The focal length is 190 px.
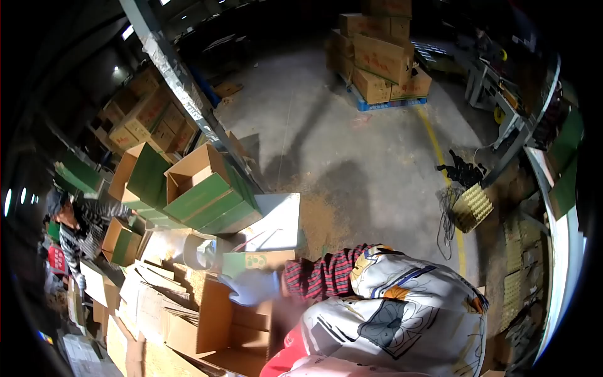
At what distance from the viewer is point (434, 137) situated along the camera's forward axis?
170.9 cm

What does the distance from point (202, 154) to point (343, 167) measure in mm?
1340

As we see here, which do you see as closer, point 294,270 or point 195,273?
point 294,270

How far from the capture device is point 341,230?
59.13 inches

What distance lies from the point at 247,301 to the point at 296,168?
1.606 metres

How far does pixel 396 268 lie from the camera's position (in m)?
0.233

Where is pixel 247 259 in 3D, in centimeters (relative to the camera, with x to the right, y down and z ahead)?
(-17.1, 24.5, 61.5)

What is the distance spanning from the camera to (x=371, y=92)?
70.70 inches

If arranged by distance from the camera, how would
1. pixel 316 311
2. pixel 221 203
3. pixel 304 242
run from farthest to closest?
pixel 304 242
pixel 221 203
pixel 316 311

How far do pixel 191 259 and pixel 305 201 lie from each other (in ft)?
3.776

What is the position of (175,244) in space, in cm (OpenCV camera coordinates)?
(-66.6, 30.4, 87.0)

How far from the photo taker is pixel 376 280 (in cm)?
23.2

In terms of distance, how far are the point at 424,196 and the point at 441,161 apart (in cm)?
48.4

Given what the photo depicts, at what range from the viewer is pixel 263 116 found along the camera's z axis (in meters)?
2.367

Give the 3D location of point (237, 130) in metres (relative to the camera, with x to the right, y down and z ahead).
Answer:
(-0.761, -0.736, 2.281)

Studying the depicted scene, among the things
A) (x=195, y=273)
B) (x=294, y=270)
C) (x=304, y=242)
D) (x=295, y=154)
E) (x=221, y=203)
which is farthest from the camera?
(x=295, y=154)

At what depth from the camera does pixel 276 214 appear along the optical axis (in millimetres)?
839

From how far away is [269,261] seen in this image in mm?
603

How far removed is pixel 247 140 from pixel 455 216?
2.372 m

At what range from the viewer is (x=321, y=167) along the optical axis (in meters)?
1.797

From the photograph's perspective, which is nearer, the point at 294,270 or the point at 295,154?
the point at 294,270

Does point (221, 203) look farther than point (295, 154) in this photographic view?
No

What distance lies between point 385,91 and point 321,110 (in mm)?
807
